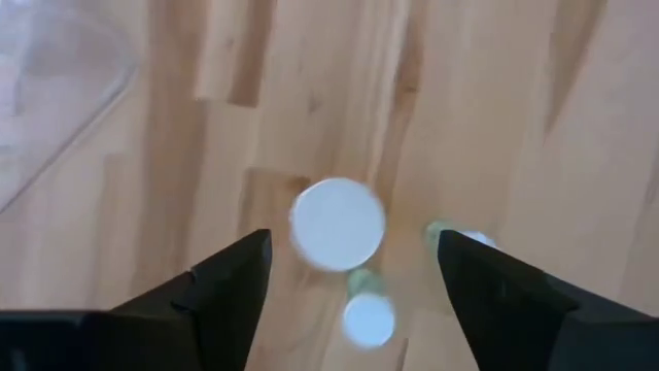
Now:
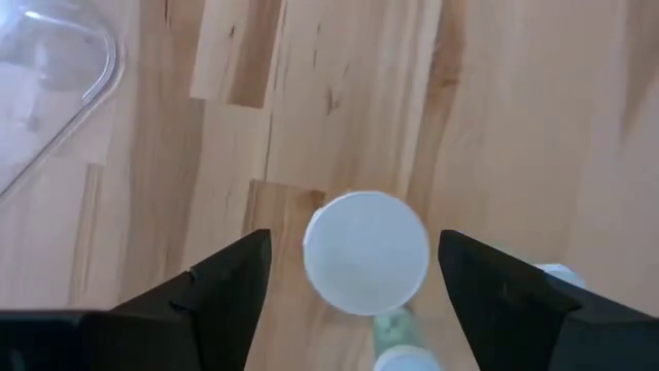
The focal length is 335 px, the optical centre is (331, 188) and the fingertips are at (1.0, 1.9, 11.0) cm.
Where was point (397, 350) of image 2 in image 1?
[361, 297]
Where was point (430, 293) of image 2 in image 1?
[393, 258]
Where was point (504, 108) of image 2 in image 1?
[455, 111]
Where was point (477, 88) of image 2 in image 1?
[433, 95]
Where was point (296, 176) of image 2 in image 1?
[284, 164]
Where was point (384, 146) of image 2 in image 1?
[357, 141]
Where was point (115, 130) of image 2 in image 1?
[130, 125]
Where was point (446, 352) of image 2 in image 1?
[404, 306]
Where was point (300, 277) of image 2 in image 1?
[288, 248]
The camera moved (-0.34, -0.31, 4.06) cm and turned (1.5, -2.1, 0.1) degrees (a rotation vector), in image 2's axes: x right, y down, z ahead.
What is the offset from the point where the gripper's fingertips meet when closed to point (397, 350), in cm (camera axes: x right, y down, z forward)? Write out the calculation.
In image 1: (361, 297)
Lens distortion: small
With the camera's turn undone = (361, 297) rotated by (-1.5, 2.1, -0.1) degrees = (374, 307)
Disparity in y = 307 − 350 = -43 px
Pixels from centre = 307 − 188 = 119 px
Depth = (focal length × move down − pixels from centre × move ahead) ÷ disparity = (335 × (-0.31) − 119 × 4.06) ÷ (-43) = (-103.85 − 483.14) ÷ (-43) = -586.99 ÷ (-43) = 13.7 cm
Right of the camera = (x − centre x) × depth ÷ focal length = (397 − 331) × 13.7 ÷ 335 = 2.7 cm
Down from the camera = (y − centre y) × depth ÷ focal length = (350 − 188) × 13.7 ÷ 335 = 6.6 cm
From the fingertips = (right, down, depth) − fingertips = (2.7, 6.6, 13.7) − (1.0, 1.9, 11.0) = (1.7, 4.7, 2.7) cm
Is that point where the fingertips would close? no
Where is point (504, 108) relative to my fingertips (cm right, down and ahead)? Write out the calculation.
In image 1: (455, 111)
Lens distortion: small
With the camera's turn undone = (455, 111) rotated by (-1.5, 2.1, -0.1) degrees = (468, 119)
Disparity in x = 468 − 504 = -36 px
Pixels from centre = 468 − 331 = 137 px
Depth = (focal length × move right − pixels from centre × move ahead) ÷ disparity = (335 × (-0.34) − 137 × 4.06) ÷ (-36) = (-113.9 − 556.22) ÷ (-36) = -670.12 ÷ (-36) = 18.6 cm
Right of the camera = (x − centre x) × depth ÷ focal length = (504 − 331) × 18.6 ÷ 335 = 9.6 cm
Down from the camera = (y − centre y) × depth ÷ focal length = (108 − 188) × 18.6 ÷ 335 = -4.4 cm
From the fingertips = (right, down, depth) − fingertips = (9.6, -4.4, 18.6) − (1.0, 1.9, 11.0) = (8.6, -6.3, 7.6) cm
Is that point where the fingertips would close? no
